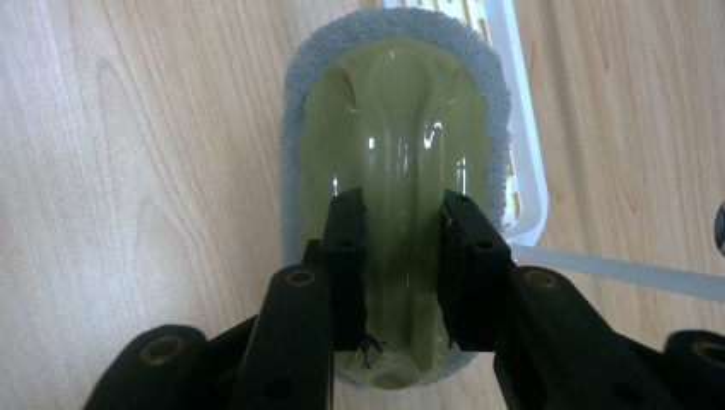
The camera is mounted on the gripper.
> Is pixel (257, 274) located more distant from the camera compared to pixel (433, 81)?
yes
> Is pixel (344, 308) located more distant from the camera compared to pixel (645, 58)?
no
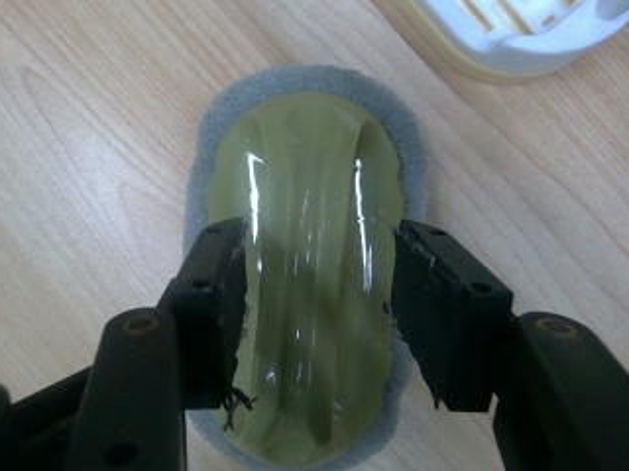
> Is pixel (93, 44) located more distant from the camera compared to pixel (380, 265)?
yes
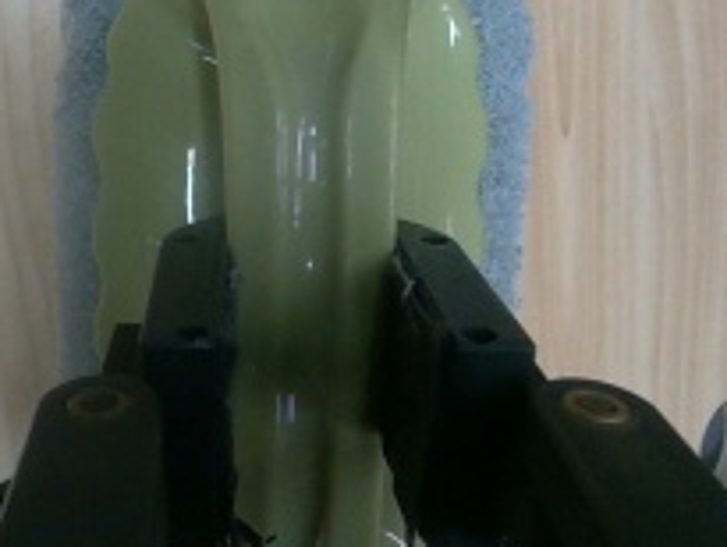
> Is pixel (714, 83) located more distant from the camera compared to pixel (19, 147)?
yes
